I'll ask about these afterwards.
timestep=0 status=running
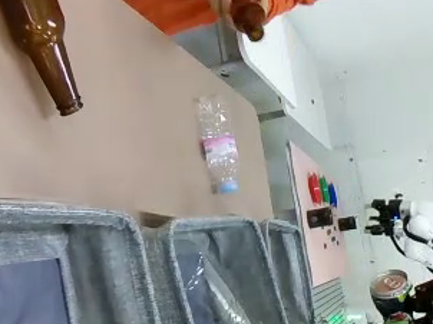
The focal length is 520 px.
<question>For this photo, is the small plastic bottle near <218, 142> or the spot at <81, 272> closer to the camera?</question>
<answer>The spot at <81, 272>.</answer>
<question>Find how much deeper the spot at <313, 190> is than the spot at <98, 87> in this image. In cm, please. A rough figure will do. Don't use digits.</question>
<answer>One hundred seventy-eight centimetres.</answer>
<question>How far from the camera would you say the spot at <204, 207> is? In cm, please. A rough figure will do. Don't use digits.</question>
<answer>Eighty-five centimetres.</answer>
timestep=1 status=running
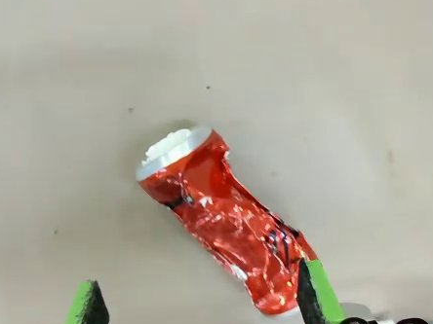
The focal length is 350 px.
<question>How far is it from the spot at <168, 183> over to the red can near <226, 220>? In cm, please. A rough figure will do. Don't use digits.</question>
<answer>Four centimetres.</answer>
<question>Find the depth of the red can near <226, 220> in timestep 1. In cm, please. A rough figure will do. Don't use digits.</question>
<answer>Twenty centimetres.</answer>
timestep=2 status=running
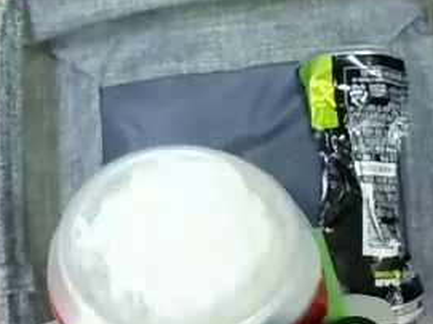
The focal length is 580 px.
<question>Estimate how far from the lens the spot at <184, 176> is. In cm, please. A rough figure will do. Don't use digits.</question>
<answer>Eleven centimetres.</answer>
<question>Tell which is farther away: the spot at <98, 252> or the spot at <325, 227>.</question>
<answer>The spot at <325, 227>.</answer>
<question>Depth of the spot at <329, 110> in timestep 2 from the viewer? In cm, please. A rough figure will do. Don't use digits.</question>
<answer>Twenty-seven centimetres.</answer>
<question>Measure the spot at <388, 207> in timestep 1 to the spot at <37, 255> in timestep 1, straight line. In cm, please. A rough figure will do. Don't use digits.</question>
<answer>Twenty-seven centimetres.</answer>
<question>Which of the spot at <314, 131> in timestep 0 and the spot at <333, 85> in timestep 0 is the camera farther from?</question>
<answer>The spot at <333, 85> in timestep 0.</answer>
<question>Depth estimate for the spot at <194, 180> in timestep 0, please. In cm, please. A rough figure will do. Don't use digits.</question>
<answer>Eighty-three centimetres.</answer>
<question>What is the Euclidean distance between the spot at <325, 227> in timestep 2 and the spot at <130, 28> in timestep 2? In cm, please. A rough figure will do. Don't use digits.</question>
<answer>Fourteen centimetres.</answer>
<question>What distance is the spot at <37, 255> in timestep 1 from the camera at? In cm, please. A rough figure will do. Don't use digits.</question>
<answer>Twenty-two centimetres.</answer>
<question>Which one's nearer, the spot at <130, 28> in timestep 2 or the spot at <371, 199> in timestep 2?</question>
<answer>The spot at <371, 199> in timestep 2.</answer>
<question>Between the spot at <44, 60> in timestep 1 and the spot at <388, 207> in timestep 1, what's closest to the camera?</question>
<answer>The spot at <44, 60> in timestep 1.</answer>
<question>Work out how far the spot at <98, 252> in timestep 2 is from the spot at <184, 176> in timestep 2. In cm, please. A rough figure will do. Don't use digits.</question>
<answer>Two centimetres.</answer>
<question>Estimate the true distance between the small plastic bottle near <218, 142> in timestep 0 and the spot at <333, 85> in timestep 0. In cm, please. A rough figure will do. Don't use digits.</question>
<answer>Three hundred twenty-four centimetres.</answer>
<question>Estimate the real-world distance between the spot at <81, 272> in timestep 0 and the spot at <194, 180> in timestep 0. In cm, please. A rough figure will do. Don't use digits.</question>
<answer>Thirty-seven centimetres.</answer>
